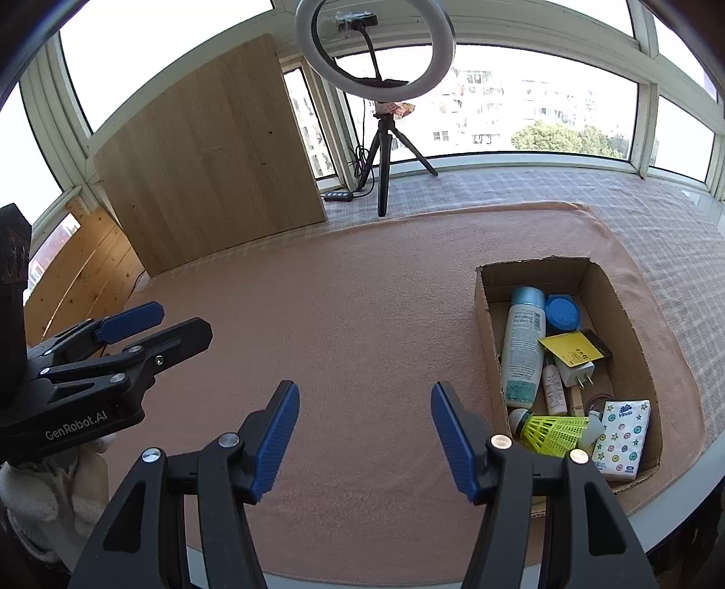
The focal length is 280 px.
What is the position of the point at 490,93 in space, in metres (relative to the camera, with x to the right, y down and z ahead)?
(0.282, -0.498, 0.430)

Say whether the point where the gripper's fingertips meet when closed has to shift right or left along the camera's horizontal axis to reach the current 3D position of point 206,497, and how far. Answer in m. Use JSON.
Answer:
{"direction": "left", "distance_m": 0.040}

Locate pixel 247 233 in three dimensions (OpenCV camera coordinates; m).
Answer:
(-0.248, -0.174, 0.543)

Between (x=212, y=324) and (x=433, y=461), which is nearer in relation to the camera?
(x=433, y=461)

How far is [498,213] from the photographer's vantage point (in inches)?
16.78

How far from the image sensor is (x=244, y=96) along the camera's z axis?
351 millimetres

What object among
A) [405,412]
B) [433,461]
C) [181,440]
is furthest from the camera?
[181,440]

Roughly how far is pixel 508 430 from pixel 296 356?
0.26m

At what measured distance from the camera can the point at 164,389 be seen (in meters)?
0.37

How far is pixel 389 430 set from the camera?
26.9cm

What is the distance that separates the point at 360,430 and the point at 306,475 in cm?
7.8

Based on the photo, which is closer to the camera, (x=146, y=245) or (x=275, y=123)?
(x=275, y=123)

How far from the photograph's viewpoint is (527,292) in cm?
28.1

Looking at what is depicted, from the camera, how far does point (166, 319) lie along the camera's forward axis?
47.8 cm

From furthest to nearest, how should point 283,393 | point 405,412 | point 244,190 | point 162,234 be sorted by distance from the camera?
1. point 162,234
2. point 244,190
3. point 405,412
4. point 283,393

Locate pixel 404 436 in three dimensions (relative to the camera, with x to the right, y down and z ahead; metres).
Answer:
(0.041, 0.122, 0.262)

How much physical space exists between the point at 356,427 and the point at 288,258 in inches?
12.68

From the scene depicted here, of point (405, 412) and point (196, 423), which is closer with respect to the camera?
point (405, 412)

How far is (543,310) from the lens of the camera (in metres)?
0.27

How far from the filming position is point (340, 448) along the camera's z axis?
26.9 centimetres

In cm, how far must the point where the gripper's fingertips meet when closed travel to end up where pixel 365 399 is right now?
17.6

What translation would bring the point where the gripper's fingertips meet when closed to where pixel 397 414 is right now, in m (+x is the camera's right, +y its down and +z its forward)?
(0.033, 0.066, 0.148)

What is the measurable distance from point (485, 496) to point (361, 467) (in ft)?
0.72

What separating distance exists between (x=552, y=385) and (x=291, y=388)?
250 millimetres

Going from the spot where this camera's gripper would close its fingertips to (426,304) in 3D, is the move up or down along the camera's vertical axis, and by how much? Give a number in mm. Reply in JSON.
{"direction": "up", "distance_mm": 50}

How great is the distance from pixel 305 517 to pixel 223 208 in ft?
1.83

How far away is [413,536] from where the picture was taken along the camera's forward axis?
19.7cm
